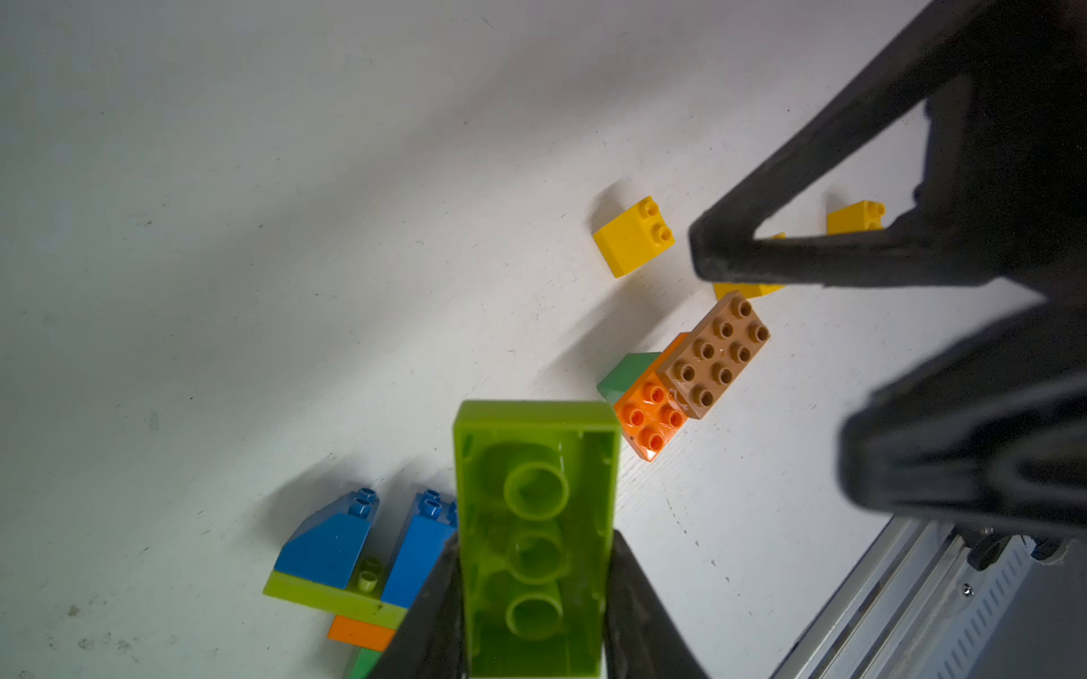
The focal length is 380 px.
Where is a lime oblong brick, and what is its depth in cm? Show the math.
Position in the image: (536, 470)
Endpoints: (459, 539), (611, 539)
Size in the image = 611 - 459 = 152 px
Physical size: about 3.2 cm
Distance from the camera = focal length * physical size / size in the image = 380 * 3.2 / 152 = 8.0 cm
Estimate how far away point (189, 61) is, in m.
0.20
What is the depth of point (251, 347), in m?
0.20
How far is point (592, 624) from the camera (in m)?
0.09
